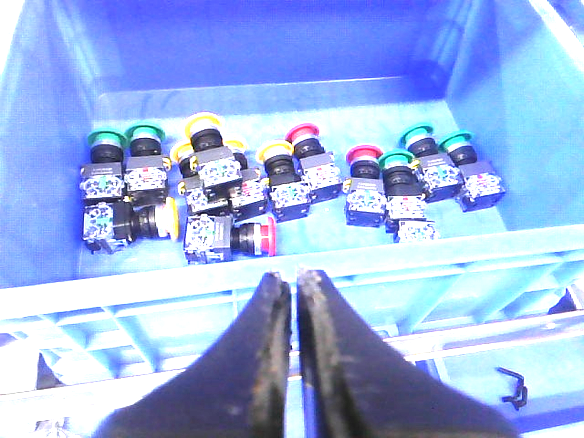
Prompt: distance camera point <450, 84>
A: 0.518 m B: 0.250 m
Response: A

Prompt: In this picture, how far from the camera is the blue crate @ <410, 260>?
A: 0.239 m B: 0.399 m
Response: A

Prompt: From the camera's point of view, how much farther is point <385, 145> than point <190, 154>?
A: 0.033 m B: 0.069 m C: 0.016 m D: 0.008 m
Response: B

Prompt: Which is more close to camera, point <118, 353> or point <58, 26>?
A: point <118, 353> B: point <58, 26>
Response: A

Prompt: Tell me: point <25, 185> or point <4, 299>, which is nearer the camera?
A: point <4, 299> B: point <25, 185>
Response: A

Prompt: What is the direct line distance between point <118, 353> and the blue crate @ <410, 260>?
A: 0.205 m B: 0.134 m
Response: A

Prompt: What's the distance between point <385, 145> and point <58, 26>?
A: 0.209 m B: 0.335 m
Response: B

